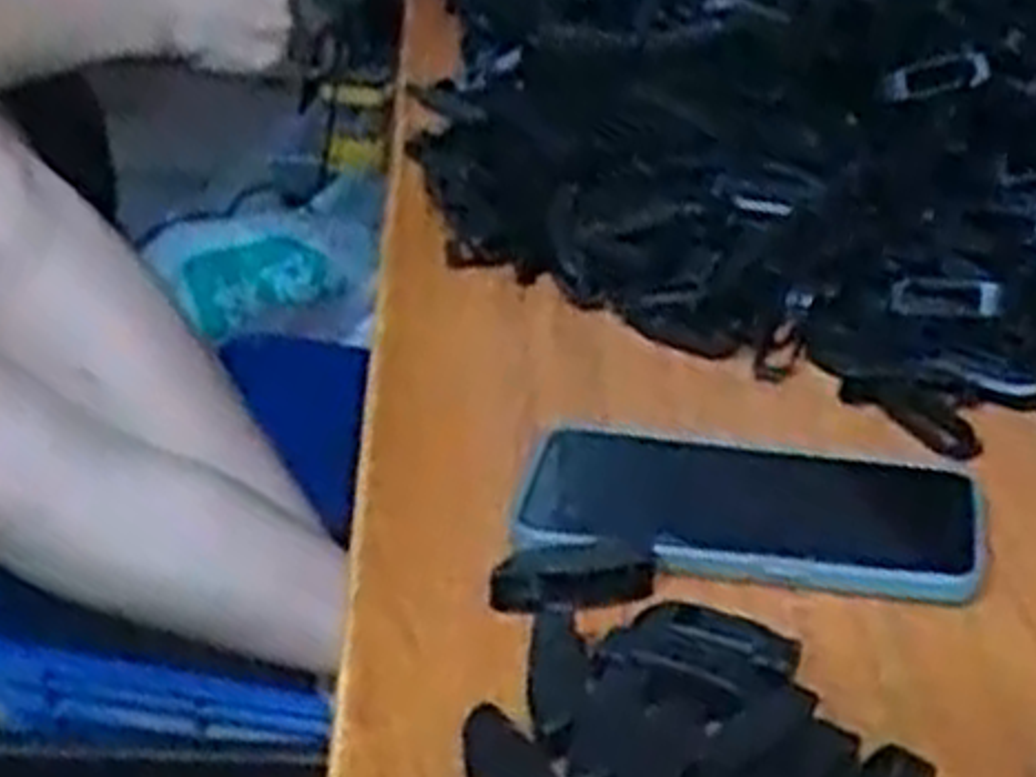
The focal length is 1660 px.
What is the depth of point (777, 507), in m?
0.589
